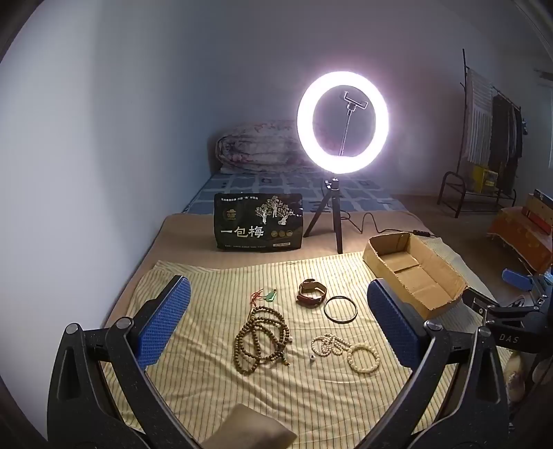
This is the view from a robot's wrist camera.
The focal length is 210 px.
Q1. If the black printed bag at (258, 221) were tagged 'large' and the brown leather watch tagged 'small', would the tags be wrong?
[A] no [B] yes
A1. A

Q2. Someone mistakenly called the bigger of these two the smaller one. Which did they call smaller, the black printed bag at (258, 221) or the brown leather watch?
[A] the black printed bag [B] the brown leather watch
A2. A

